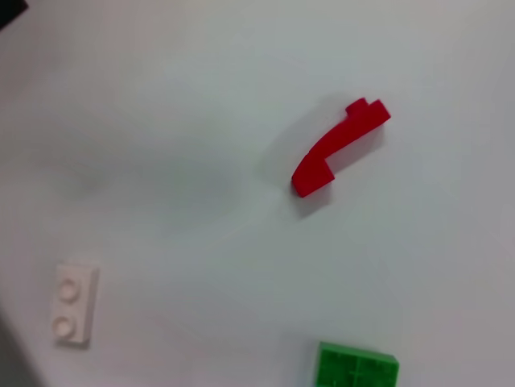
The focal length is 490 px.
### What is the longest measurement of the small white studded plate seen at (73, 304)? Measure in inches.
Approx. 1.5in

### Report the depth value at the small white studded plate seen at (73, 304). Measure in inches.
Approx. 8.2in

